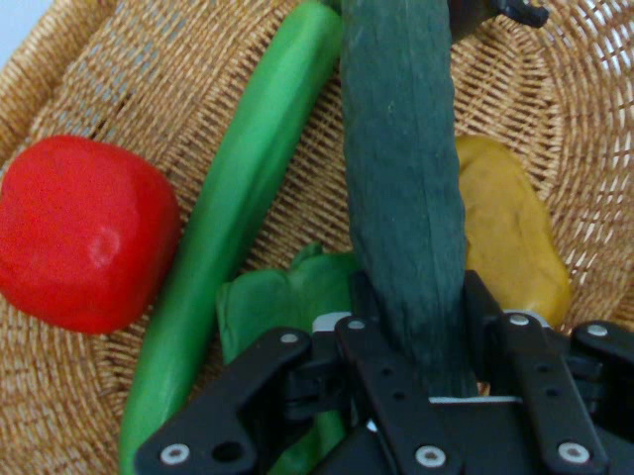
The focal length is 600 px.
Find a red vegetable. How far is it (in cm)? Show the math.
Position in the image: (85, 232)
Edge pixels: (56, 325), (110, 144)
Size in pixels = √((110 - 56)² + (325 - 144)²) = 189 px
Physical size ≈ 7.6 cm
Depth = focal length × physical size / size in pixels = 600 × 7.6 / 189 = 24.1 cm
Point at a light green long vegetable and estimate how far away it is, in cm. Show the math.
Position in the image: (242, 232)
Edge pixels: (187, 223), (247, 249)
Size in pixels = √((247 - 187)² + (249 - 223)²) = 65 px
Physical size ≈ 2.9 cm
Depth = focal length × physical size / size in pixels = 600 × 2.9 / 65 = 26.8 cm
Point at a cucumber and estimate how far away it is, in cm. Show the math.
Position in the image: (401, 188)
Edge pixels: (348, 202), (460, 194)
Size in pixels = √((460 - 348)² + (202 - 194)²) = 112 px
Physical size ≈ 3.4 cm
Depth = focal length × physical size / size in pixels = 600 × 3.4 / 112 = 18.2 cm
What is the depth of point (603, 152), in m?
0.284
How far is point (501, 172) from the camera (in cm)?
23.5
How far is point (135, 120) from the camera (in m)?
0.300
